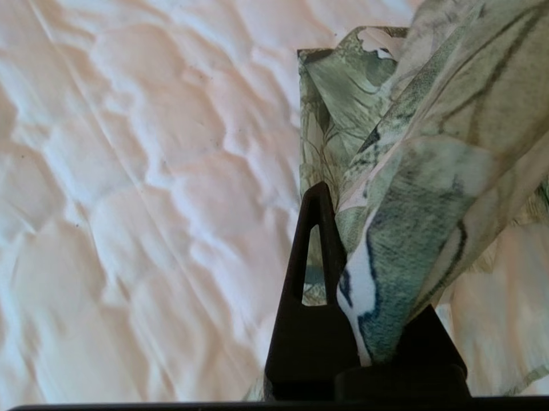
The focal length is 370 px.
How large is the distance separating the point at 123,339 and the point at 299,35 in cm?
28.7

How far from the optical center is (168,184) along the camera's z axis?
0.950 feet

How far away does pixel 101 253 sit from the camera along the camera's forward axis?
272 mm

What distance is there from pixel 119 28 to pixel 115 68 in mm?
37

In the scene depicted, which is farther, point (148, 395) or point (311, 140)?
point (311, 140)

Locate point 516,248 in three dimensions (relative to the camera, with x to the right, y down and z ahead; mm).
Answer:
(210, 37, 304)

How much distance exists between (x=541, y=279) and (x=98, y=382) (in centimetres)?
35.7

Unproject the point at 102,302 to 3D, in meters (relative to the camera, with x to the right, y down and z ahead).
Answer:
(-0.118, 0.067, 0.264)

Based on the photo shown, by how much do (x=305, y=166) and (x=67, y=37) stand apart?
21.3 cm

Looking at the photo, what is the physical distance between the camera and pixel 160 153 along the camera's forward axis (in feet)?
0.964

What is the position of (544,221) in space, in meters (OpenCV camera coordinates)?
(0.241, 0.014, 0.312)

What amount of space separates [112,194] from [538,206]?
355mm

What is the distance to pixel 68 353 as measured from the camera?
9.95 inches

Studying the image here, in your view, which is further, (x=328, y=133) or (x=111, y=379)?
(x=328, y=133)

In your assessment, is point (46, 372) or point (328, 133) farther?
point (328, 133)

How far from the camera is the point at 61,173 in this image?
28.0cm

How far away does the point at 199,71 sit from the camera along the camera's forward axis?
31.5 centimetres

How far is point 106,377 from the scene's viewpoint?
0.828 ft

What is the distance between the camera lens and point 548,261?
30.8 cm

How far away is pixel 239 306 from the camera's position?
10.89 inches

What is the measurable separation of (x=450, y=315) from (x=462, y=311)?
13 mm
